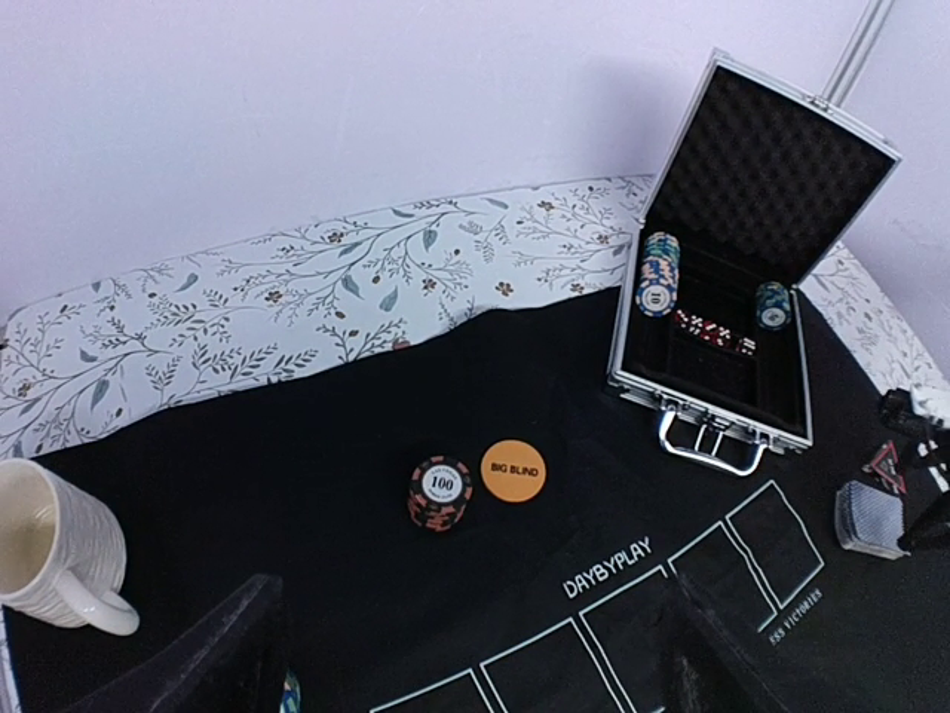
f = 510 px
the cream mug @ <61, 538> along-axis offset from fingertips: 8.1 cm
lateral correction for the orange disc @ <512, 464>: right
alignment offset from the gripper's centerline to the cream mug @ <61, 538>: 23.5 cm left, 10.1 cm down
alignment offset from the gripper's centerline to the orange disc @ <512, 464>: 3.0 cm right, 14.7 cm down
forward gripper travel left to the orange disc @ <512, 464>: 23.4 cm
